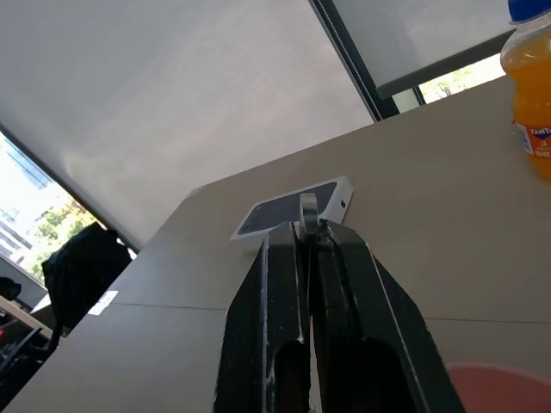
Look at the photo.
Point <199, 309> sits 0.49 meters from the camera.
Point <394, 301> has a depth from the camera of 0.06 meters.
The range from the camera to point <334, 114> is 0.84 meters.
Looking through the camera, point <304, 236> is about 0.08 meters away.
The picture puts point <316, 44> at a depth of 0.76 meters.
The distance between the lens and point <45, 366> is 0.68 meters.
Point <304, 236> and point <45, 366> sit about 0.81 meters from each other.
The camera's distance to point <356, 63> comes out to 0.71 meters.
